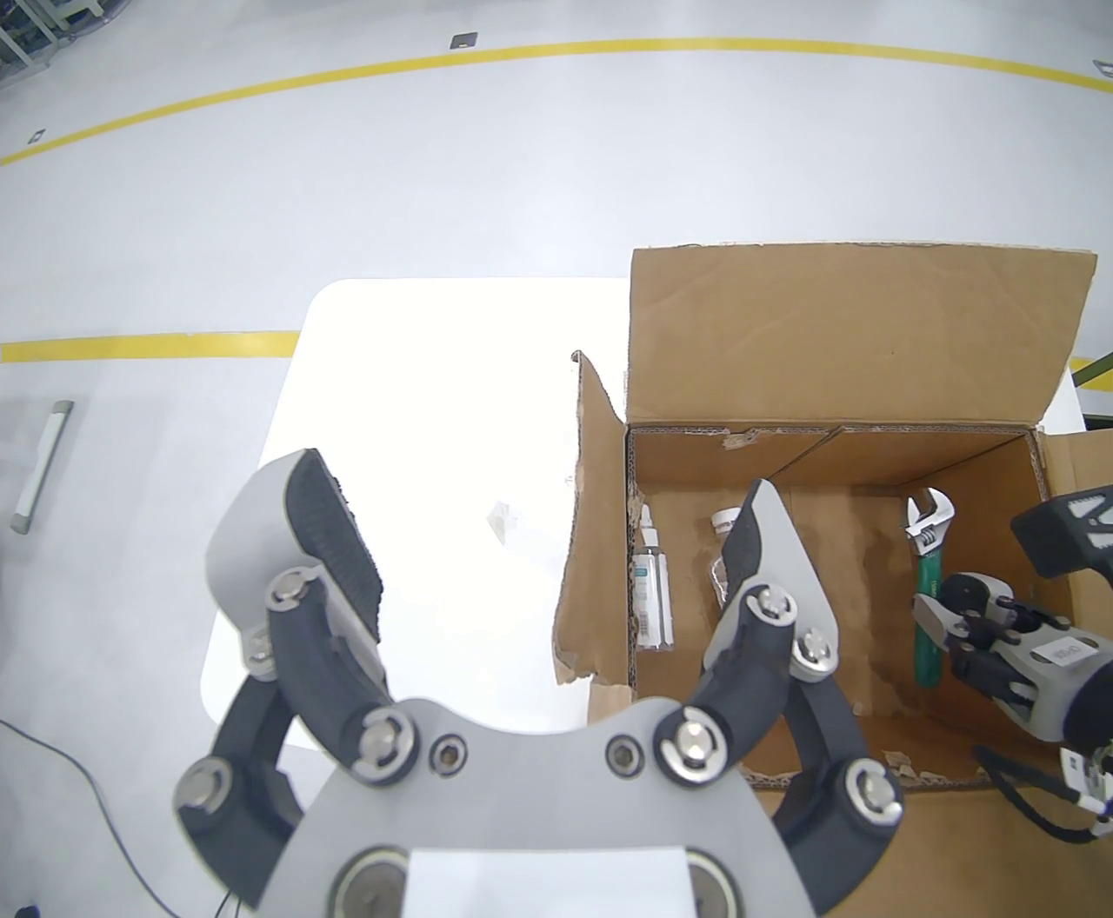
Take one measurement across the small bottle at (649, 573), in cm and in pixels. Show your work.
Real size ≈ 14.2 cm
Opposite edges: (643, 503), (656, 650)
Size in pixels = √((656 - 643)² + (650 - 503)²) = 148 px
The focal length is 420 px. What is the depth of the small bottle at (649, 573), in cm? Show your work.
Depth = focal length · real size / size in pixels = 420 · 14.2 / 148 = 40.3 cm
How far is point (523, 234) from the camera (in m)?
1.36
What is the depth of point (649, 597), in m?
0.39
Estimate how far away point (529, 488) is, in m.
0.48
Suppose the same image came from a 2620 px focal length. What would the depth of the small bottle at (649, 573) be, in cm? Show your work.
Depth = focal length · real size / size in pixels = 2620 · 14.2 / 148 = 251.4 cm
